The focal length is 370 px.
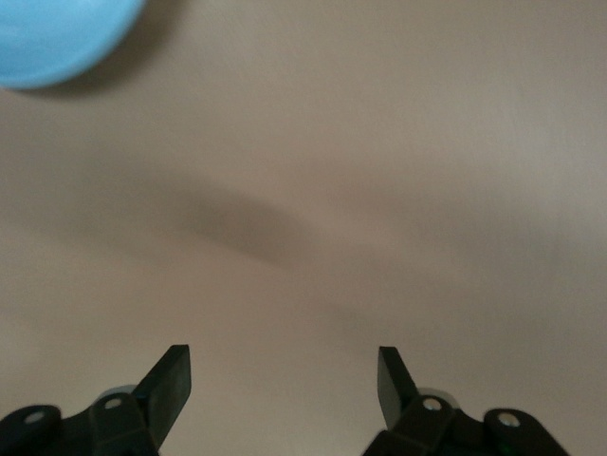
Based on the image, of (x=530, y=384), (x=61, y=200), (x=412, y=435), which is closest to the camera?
(x=412, y=435)

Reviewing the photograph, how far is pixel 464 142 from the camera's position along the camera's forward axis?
217 millimetres

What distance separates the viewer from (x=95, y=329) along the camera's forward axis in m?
0.28

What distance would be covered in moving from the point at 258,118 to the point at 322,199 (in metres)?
0.06

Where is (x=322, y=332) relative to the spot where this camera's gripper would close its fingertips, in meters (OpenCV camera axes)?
(0.022, 0.010, 0.101)

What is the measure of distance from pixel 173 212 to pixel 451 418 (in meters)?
0.20

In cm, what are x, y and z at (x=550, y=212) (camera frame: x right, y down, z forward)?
(15.3, -1.2, 22.8)

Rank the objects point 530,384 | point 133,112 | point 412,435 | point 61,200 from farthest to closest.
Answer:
point 530,384 → point 61,200 → point 133,112 → point 412,435

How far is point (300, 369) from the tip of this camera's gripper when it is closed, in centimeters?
12.1

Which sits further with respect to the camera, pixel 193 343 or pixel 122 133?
pixel 193 343

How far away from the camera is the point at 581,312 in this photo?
0.25 metres

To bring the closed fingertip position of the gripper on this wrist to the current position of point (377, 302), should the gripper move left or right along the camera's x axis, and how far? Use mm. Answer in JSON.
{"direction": "right", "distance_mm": 60}

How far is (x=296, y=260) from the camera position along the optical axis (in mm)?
248

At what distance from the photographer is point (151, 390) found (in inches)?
4.63

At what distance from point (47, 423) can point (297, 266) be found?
167 mm

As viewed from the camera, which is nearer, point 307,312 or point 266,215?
point 266,215

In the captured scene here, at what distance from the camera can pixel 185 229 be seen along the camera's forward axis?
245 mm

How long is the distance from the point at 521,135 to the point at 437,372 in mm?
174

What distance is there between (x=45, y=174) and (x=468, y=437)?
27.2 cm

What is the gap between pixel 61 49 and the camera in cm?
19.8

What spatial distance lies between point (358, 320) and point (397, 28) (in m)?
0.18

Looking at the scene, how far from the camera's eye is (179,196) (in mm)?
237

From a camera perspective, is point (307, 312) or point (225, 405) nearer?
point (307, 312)

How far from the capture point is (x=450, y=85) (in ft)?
0.68

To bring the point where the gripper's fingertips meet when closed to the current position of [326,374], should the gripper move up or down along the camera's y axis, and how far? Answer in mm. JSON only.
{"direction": "down", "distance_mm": 46}

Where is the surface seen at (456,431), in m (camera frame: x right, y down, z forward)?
(0.042, 0.056, 0.102)

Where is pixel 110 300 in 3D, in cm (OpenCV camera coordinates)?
(-14.3, 5.0, 26.7)
